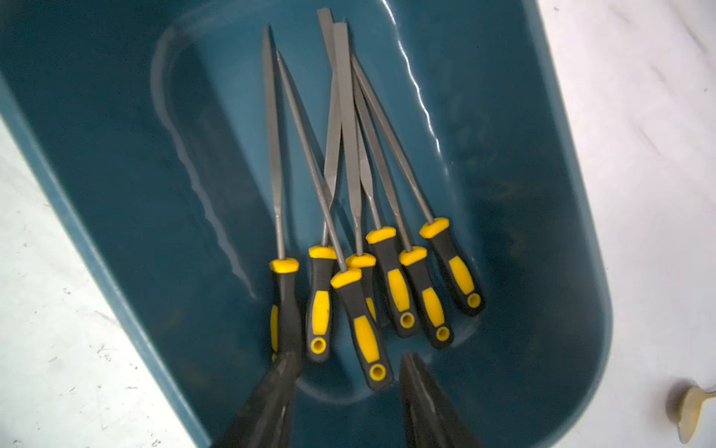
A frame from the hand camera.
left or right the storage box near <561, 194>: right
end effector to the storage box near <561, 194> axial (millimeters): 34
